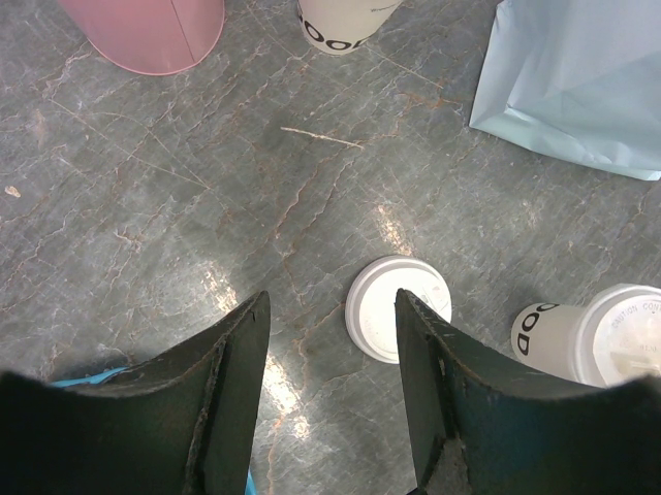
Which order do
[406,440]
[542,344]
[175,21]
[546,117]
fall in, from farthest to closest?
[406,440] → [542,344] → [546,117] → [175,21]

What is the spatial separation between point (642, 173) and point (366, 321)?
0.958ft

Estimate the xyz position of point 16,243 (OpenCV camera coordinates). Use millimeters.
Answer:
(-234, -4, 293)

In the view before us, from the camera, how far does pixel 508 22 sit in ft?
1.112

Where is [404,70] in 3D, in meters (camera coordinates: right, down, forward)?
(0.057, -0.151, 0.341)

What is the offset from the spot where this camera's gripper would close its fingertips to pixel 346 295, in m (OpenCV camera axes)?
(0.010, 0.021, 0.192)

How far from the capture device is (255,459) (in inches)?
13.11

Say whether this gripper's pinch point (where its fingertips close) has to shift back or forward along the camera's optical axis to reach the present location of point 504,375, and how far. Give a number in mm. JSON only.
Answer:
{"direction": "back", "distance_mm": 76}

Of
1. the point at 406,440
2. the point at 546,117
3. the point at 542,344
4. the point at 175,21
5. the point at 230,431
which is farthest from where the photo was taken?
the point at 406,440

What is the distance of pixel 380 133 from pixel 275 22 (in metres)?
0.121

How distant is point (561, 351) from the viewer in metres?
0.296

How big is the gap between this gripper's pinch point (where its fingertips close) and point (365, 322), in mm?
181

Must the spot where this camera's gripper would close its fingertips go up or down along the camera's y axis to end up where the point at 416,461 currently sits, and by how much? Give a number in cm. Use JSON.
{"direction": "down", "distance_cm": 4.0}

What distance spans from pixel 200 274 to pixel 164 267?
0.028 metres

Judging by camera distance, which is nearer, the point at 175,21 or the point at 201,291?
the point at 175,21

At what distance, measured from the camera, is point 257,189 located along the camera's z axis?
0.323 metres

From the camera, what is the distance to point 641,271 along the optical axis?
1.300 ft

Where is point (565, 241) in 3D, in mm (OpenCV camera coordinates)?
(216, -7, 378)

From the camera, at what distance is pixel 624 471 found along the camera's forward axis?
3.7 cm

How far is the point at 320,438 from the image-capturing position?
342 mm

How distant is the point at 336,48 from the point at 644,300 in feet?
0.929

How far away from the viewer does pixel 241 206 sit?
0.322 metres

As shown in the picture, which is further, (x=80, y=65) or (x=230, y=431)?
(x=80, y=65)

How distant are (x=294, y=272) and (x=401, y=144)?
14.0cm

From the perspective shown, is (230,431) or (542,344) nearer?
(230,431)

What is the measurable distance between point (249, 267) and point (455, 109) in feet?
0.730

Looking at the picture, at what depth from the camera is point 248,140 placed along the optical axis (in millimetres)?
320
